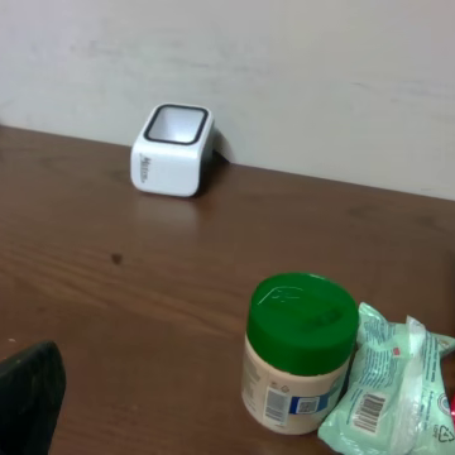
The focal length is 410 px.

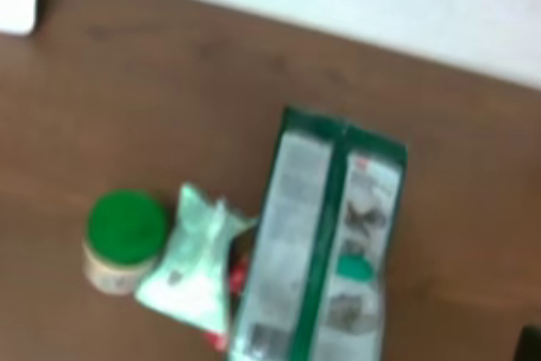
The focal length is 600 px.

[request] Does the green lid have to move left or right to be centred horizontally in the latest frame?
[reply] Right
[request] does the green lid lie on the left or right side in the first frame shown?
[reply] Right
